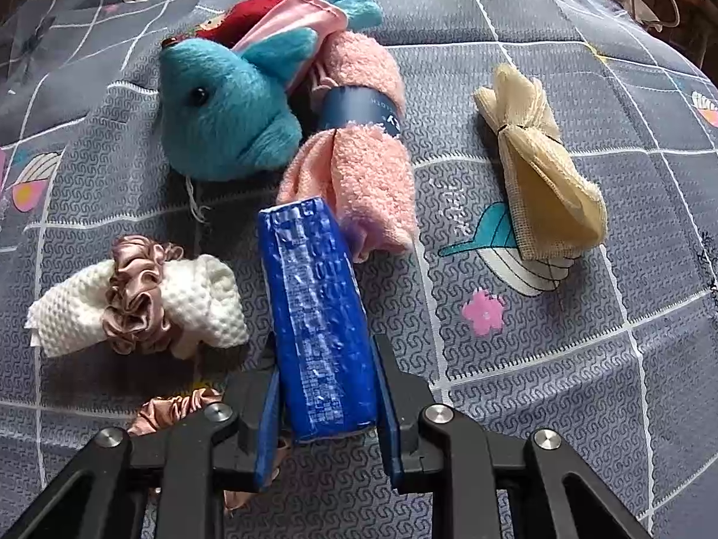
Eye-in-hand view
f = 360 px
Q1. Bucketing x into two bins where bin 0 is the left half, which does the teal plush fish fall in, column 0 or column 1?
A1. column 0

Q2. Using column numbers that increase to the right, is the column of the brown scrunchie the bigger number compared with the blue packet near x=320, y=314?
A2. no

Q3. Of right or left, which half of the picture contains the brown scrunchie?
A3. left

